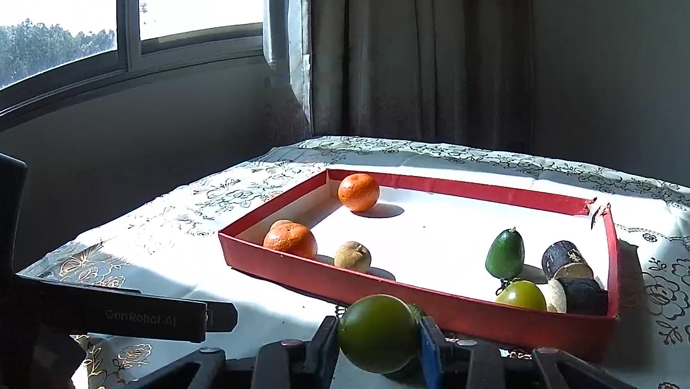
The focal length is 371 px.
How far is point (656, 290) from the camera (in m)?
0.25
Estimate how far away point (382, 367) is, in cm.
12.1
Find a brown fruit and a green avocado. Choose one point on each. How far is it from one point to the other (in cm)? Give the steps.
Brown fruit: pixel (353, 256), depth ~ 28.5 cm
Green avocado: pixel (504, 251), depth ~ 27.8 cm
Offset in the image plane ~ 11.8 cm
Depth offset = 28.5 - 27.8 = 0.7 cm
Distance = sqrt(offset in the image plane**2 + depth offset**2) = sqrt(11.8**2 + 0.7**2) = 11.8 cm
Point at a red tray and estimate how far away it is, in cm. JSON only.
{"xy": [430, 302], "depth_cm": 22.8}
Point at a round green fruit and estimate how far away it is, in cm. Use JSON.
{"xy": [379, 333], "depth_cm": 11.9}
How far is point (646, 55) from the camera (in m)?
0.86
